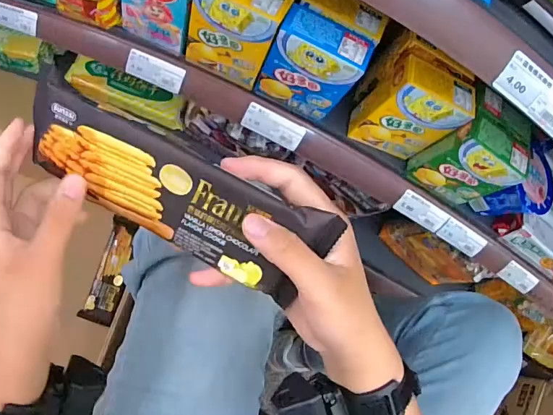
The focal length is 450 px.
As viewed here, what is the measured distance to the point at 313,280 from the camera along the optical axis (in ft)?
0.781

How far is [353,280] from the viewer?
0.256m

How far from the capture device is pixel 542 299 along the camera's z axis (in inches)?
25.67

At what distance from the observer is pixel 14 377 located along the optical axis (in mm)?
230

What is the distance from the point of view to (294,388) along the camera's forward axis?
0.953 ft

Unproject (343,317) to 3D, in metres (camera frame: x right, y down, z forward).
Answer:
(0.039, 0.061, 0.247)

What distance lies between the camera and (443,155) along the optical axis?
1.664ft

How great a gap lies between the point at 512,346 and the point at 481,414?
0.091m

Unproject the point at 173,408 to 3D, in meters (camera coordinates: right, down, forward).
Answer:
(-0.095, 0.193, 0.389)

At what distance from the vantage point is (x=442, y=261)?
0.747 m

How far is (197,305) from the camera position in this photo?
1.259 feet

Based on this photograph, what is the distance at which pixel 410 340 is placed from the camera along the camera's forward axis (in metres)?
0.551

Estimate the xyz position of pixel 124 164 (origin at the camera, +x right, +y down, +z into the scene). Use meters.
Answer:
(-0.088, -0.026, 0.250)
